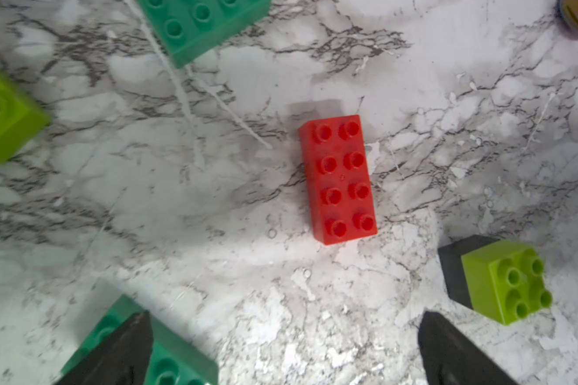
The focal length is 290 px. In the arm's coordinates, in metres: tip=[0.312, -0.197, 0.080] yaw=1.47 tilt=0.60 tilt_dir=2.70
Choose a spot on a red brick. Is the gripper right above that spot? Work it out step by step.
Red brick: pixel (337, 178)
Where the gripper would land: (253, 268)
Error right in the picture ≈ 0.043 m
Error up in the picture ≈ 0.047 m
Picture right, in the arm's axes = (cos(yaw), sin(yaw)) = (cos(1.47), sin(1.47)) = (0.101, 0.995)
Picture up, in the arm's axes = (-sin(yaw), cos(yaw)) = (-0.995, 0.101)
Move = error right * picture right + error up * picture up = 0.043 * (0.101, 0.995) + 0.047 * (-0.995, 0.101) = (-0.042, 0.048) m
Goal = tip + move = (0.312, -0.197) + (-0.042, 0.048) = (0.270, -0.149) m
Distance to move = sqrt((-0.042)^2 + 0.048^2) = 0.064 m
Lined up (within 0.02 m)? 0.064 >= 0.02, so no
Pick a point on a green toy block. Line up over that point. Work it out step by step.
Green toy block: pixel (489, 277)
Where the gripper would land: (253, 268)
Error right in the picture ≈ 0.119 m
Error up in the picture ≈ -0.002 m
Picture right, in the arm's axes = (cos(yaw), sin(yaw)) = (cos(1.47), sin(1.47)) = (0.101, 0.995)
Picture up, in the arm's axes = (-sin(yaw), cos(yaw)) = (-0.995, 0.101)
Move = error right * picture right + error up * picture up = 0.119 * (0.101, 0.995) + (-0.002) * (-0.995, 0.101) = (0.014, 0.118) m
Goal = tip + move = (0.312, -0.197) + (0.014, 0.118) = (0.326, -0.079) m
Distance to move = sqrt(0.014^2 + 0.118^2) = 0.119 m
Lined up before the move (within 0.02 m)? 0.119 >= 0.02, so no
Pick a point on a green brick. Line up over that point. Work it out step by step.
Green brick: pixel (178, 379)
Where the gripper would land: (253, 268)
Error right in the picture ≈ -0.036 m
Error up in the picture ≈ -0.039 m
Picture right, in the arm's axes = (cos(yaw), sin(yaw)) = (cos(1.47), sin(1.47)) = (0.101, 0.995)
Picture up, in the arm's axes = (-sin(yaw), cos(yaw)) = (-0.995, 0.101)
Move = error right * picture right + error up * picture up = -0.036 * (0.101, 0.995) + (-0.039) * (-0.995, 0.101) = (0.035, -0.040) m
Goal = tip + move = (0.312, -0.197) + (0.035, -0.040) = (0.347, -0.237) m
Distance to move = sqrt(0.035^2 + (-0.040)^2) = 0.053 m
Lined up before the move (within 0.02 m)? 0.053 >= 0.02, so no
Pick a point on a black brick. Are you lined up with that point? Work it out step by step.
Black brick: pixel (450, 269)
Where the gripper would land: (253, 268)
Error right in the picture ≈ 0.119 m
Error up in the picture ≈ -0.005 m
Picture right, in the arm's axes = (cos(yaw), sin(yaw)) = (cos(1.47), sin(1.47)) = (0.101, 0.995)
Picture up, in the arm's axes = (-sin(yaw), cos(yaw)) = (-0.995, 0.101)
Move = error right * picture right + error up * picture up = 0.119 * (0.101, 0.995) + (-0.005) * (-0.995, 0.101) = (0.017, 0.118) m
Goal = tip + move = (0.312, -0.197) + (0.017, 0.118) = (0.329, -0.079) m
Distance to move = sqrt(0.017^2 + 0.118^2) = 0.119 m
Lined up (within 0.02 m)? 0.119 >= 0.02, so no
